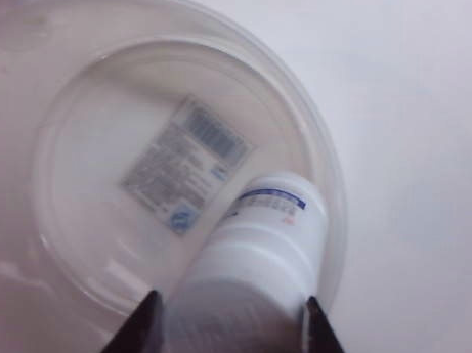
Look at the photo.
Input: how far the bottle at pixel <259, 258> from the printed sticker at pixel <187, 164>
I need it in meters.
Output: About 0.130 m apart.
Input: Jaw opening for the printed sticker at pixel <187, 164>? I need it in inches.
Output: Best guess: 2.2 in.
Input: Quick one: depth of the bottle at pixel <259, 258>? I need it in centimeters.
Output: It's about 10.8 cm away.
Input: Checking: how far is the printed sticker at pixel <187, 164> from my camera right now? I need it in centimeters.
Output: Maybe 23.1 cm.
